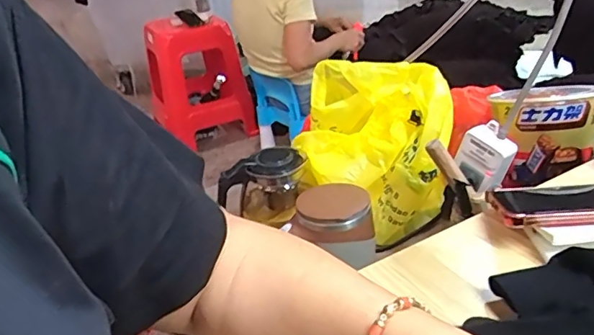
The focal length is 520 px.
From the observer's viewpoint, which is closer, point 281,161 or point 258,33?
point 281,161

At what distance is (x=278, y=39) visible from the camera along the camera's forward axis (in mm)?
1672

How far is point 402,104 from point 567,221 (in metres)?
0.329

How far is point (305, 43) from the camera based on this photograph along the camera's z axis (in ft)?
5.346

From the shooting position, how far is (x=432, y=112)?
66.7 centimetres

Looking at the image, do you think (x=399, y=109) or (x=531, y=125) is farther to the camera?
(x=399, y=109)

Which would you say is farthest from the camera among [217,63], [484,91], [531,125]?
[217,63]

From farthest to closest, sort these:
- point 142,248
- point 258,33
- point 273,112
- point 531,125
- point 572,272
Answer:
point 273,112, point 258,33, point 531,125, point 572,272, point 142,248

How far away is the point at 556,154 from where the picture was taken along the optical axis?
0.636 m

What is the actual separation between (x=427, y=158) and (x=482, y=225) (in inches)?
7.63

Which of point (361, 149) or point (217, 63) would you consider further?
point (217, 63)

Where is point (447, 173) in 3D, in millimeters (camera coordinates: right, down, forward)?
(172, 7, 583)

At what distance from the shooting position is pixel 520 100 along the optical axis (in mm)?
629

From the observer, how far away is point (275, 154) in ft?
2.472

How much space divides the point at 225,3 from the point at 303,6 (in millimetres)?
1292

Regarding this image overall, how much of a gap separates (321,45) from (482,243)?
54.15 inches

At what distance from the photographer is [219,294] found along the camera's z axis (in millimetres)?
305

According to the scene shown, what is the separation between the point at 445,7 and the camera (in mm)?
2706

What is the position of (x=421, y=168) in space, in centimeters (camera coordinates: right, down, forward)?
(15.9, 0.2, 65.4)

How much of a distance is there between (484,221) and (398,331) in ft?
0.880

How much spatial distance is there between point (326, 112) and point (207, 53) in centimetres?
168.3

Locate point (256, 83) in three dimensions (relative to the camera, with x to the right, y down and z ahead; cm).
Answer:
(-14.6, -30.7, 195.1)

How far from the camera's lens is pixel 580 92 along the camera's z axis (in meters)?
0.631
